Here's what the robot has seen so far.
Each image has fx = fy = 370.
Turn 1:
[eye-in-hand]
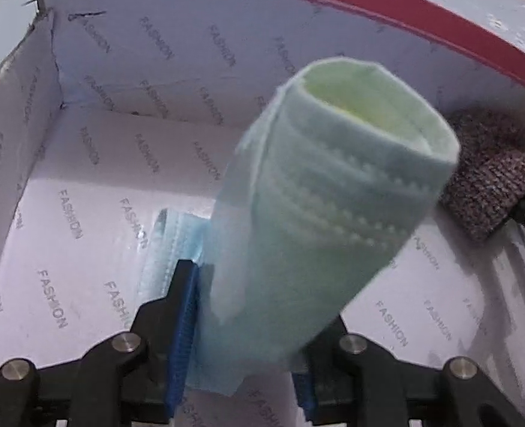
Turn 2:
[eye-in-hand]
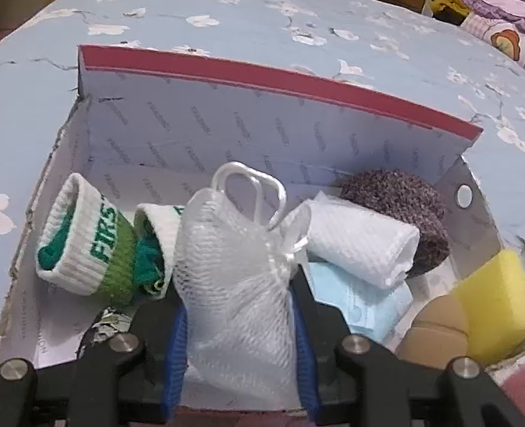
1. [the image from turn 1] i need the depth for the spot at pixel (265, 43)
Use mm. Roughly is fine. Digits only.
140
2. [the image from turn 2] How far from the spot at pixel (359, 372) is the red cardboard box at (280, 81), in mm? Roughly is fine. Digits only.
171
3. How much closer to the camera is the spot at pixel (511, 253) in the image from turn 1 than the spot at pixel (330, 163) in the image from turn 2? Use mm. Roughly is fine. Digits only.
84
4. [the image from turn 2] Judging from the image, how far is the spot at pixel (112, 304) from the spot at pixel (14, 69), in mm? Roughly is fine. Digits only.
323
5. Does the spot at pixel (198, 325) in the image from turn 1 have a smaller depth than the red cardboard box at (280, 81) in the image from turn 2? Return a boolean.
True
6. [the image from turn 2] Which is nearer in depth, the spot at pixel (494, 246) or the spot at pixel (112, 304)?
spot at pixel (112, 304)
